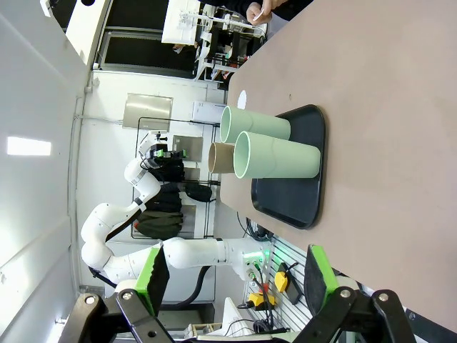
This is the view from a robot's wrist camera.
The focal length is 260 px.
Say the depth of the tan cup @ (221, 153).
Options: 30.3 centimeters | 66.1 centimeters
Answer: 66.1 centimeters
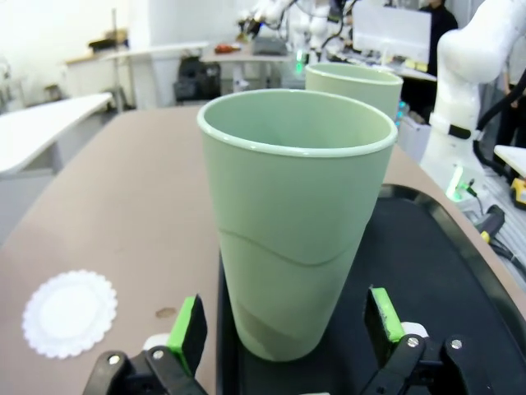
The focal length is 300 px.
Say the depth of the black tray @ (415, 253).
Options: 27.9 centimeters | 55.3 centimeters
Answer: 27.9 centimeters
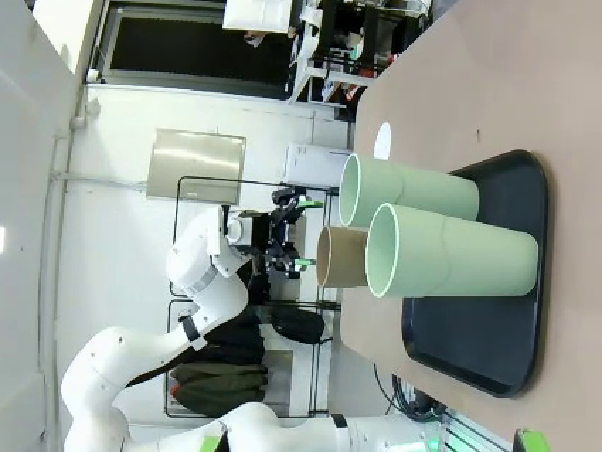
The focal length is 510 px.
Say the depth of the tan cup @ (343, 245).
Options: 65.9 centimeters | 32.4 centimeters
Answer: 65.9 centimeters
